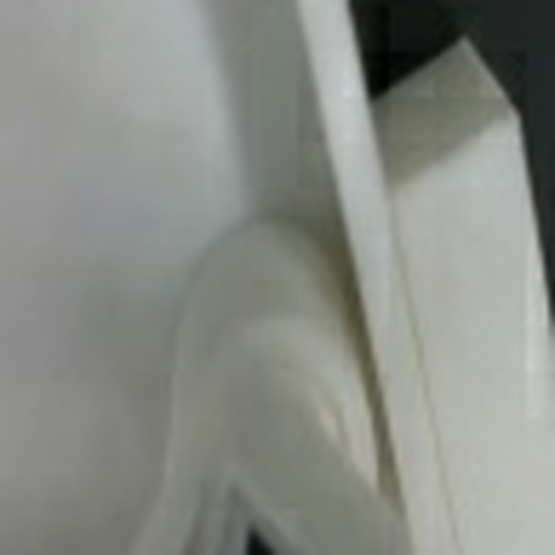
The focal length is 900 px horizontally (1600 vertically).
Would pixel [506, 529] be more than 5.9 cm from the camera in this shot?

yes

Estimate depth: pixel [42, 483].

16.6 cm

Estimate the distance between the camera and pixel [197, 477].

10.7 cm

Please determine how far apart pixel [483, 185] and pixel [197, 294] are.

5.3 cm

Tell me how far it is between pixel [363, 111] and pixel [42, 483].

7.4 cm

